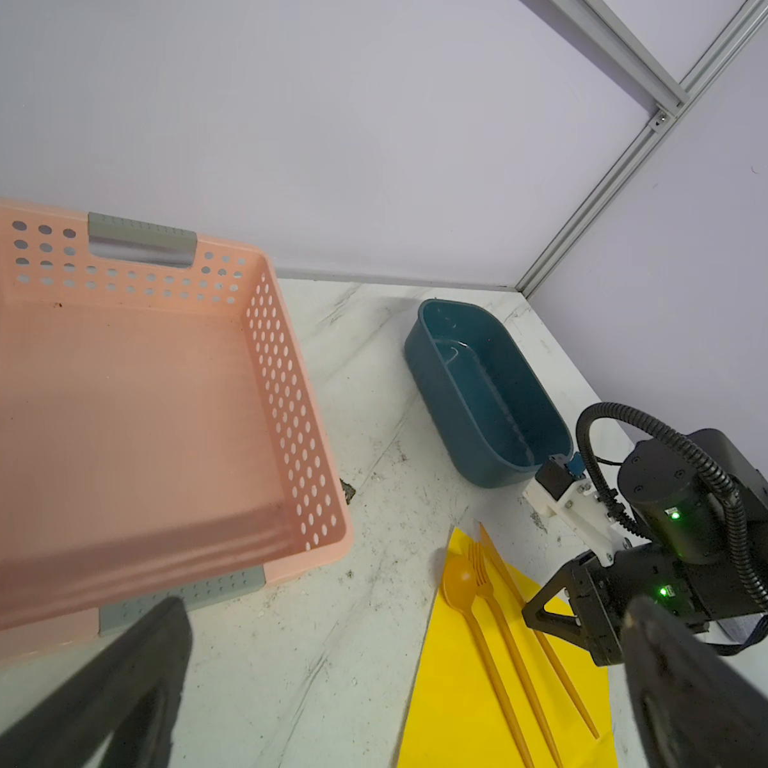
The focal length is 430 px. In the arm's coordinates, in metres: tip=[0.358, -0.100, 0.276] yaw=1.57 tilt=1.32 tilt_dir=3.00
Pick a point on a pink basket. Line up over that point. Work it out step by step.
Pink basket: at (130, 470)
Going straight down, the gripper lands: below the image
Gap right in the image: about -0.104 m
Gap up in the image: about 0.162 m
Image right, in the arm's axes = (cos(yaw), sin(yaw)) = (cos(1.57), sin(1.57)) = (0.001, 1.000)
Image up, in the arm's axes = (-sin(yaw), cos(yaw)) = (-1.000, 0.001)
Move = gap right * image right + gap up * image up = -0.104 * (0.001, 1.000) + 0.162 * (-1.000, 0.001) = (-0.162, -0.104) m
Target = tip + move = (0.358, -0.100) + (-0.162, -0.104) = (0.196, -0.204) m
Length of the move = sqrt((-0.162)^2 + (-0.104)^2) = 0.193 m
Lined up before the move (within 0.02 m)? 0.193 >= 0.02, so no
